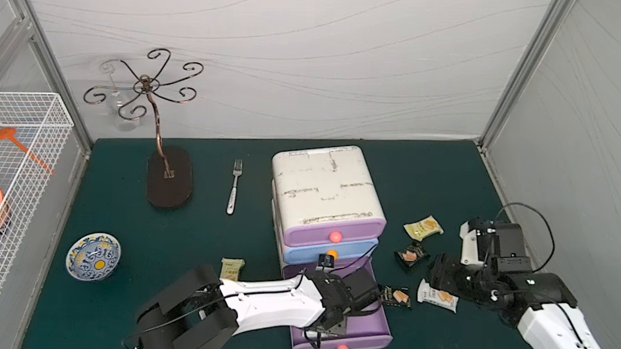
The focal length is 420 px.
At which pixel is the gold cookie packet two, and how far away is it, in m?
(419, 230), 1.029 m
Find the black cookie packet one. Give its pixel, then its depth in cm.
(406, 260), 98.0 cm
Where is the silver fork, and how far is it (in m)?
(237, 169), 1.171 m
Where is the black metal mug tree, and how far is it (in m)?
(168, 174), 1.132 m
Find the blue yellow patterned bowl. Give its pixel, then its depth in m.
(93, 256), 0.976 m
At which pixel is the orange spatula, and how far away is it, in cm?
(4, 133), 78.9 cm
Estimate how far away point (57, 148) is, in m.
0.77
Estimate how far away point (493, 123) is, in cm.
120.0
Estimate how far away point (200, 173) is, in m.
1.16
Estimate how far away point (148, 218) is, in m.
1.08
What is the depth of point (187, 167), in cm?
114.2
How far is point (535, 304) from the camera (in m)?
0.54
